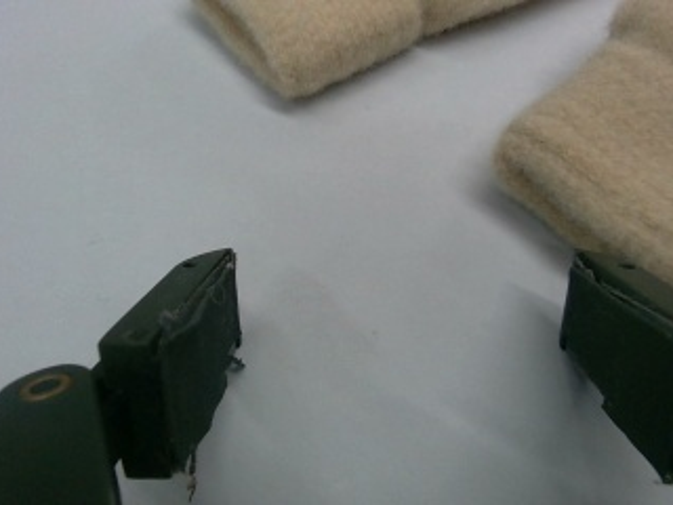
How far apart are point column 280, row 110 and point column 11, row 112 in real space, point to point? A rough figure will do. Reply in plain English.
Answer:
Just about 8 centimetres.
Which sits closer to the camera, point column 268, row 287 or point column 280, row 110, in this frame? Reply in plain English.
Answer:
Point column 268, row 287 is closest.
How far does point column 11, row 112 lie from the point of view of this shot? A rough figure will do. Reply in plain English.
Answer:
About 15 centimetres.
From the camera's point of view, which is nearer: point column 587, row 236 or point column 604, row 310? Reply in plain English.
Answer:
Pretty sure it's point column 604, row 310.
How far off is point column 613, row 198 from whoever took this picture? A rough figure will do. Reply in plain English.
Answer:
Roughly 10 centimetres.
